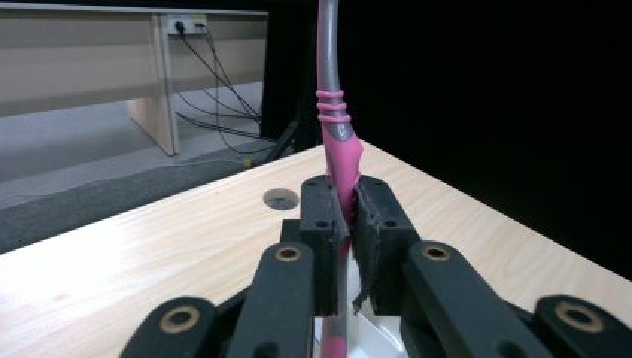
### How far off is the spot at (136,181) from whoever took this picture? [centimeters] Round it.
Around 139 cm.

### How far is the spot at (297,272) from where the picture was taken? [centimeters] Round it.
The camera is 6 cm from the spot at (297,272).

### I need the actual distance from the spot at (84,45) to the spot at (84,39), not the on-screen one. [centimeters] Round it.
Looks like 2 cm.

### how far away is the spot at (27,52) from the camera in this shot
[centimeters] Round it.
Maybe 105 cm.

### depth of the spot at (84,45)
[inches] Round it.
It's about 45 in away.

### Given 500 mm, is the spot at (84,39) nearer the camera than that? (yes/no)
No.

